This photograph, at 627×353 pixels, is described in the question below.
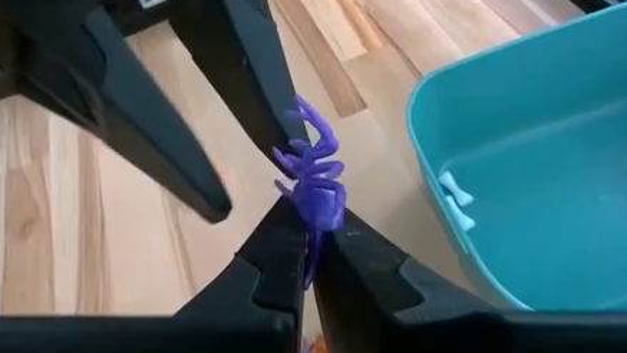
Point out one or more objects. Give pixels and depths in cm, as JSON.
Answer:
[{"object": "teal bin", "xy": [591, 174], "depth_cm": 30.0}, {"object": "small purple spider trinket", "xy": [312, 180], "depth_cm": 10.1}]

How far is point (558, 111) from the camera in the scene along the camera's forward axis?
0.315 m

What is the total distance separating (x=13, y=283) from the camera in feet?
1.084

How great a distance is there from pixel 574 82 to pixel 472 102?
0.068 meters

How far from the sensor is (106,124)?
0.101 metres

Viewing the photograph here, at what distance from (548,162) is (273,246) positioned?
27.9 cm

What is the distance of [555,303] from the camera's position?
26.7 cm

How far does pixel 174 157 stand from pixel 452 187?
0.242 meters

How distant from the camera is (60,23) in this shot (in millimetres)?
88

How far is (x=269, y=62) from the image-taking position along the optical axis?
0.351 ft

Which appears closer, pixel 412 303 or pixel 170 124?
pixel 412 303

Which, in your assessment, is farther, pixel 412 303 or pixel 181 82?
pixel 181 82

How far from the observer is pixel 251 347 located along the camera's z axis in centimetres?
3.4

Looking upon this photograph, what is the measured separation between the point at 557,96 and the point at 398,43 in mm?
131

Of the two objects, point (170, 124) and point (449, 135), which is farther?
point (449, 135)

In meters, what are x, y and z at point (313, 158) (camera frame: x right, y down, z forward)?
(0.000, -0.004, 0.105)

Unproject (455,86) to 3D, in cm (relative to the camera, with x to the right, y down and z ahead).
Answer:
(8.1, -5.2, 27.3)

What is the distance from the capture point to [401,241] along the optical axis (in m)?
0.302
